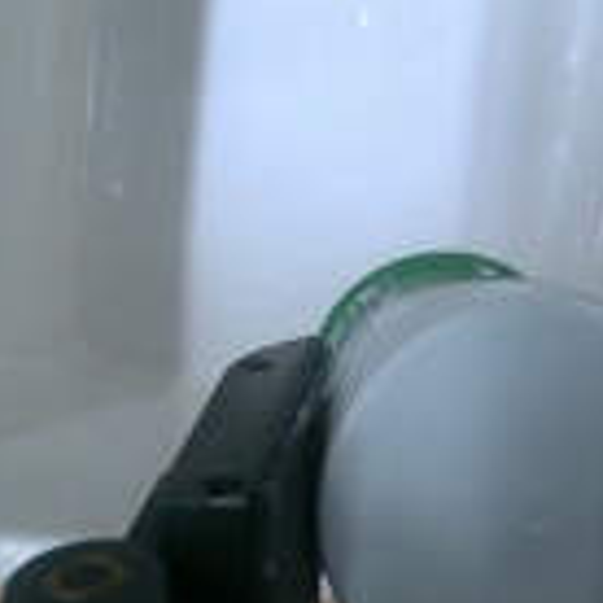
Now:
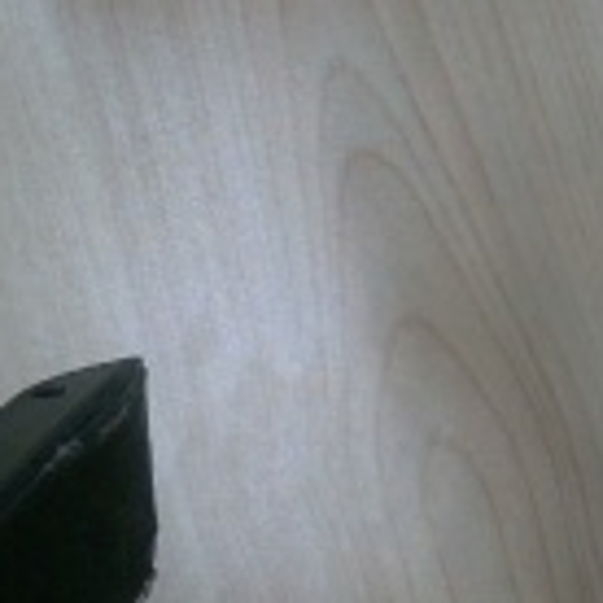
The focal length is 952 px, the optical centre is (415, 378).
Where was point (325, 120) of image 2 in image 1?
out of view
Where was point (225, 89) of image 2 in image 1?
out of view
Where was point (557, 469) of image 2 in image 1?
out of view
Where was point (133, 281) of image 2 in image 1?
out of view
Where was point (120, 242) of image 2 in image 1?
out of view
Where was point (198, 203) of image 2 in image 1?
out of view
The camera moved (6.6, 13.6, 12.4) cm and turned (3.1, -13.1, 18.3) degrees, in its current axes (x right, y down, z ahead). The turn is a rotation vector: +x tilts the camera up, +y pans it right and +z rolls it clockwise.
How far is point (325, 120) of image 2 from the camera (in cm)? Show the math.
Match in image 1: out of view, so can't triangulate
Depth ≈ 15.8 cm
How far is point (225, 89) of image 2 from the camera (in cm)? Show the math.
Match in image 1: out of view, so can't triangulate
Depth ≈ 15.9 cm
